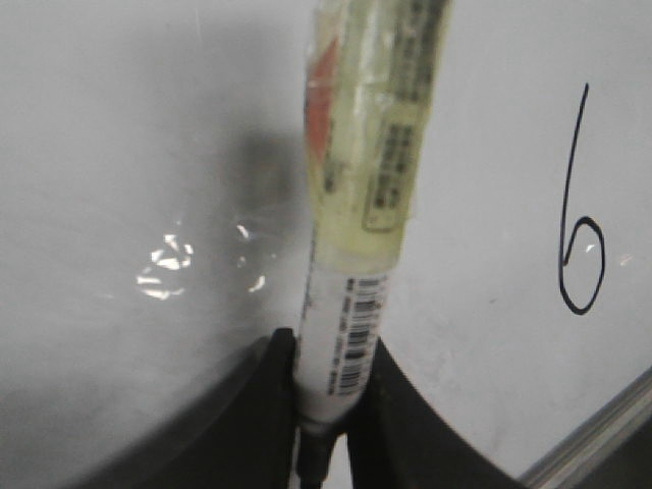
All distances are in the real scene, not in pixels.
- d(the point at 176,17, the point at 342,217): 60 millimeters.
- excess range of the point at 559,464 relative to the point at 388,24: 133 millimeters.
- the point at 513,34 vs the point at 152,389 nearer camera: The point at 152,389.
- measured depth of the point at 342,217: 79 millimeters.
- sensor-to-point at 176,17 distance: 106 millimeters.
